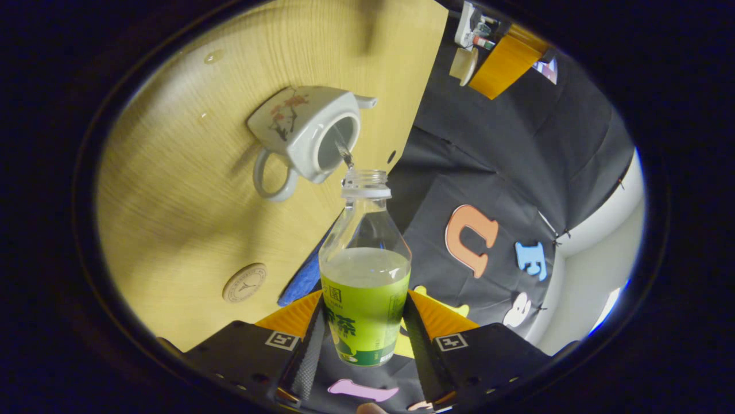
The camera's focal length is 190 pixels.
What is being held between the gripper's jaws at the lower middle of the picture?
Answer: It is a clear plastic bottle with a green label.
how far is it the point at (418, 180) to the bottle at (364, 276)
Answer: About 30.2 inches
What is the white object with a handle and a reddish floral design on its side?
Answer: A ceramic pot or pitcher
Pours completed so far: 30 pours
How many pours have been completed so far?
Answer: 30 pours have been completed so far.
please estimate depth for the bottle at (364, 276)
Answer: About 3.6 inches
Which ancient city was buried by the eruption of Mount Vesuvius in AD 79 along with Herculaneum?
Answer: Pompeii
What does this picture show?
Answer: A gripper holds a green-labelled plastic bottle at the mouth of a white ceramic pot, with a wood-grain surface and a dark backdrop with colourful letters around them.
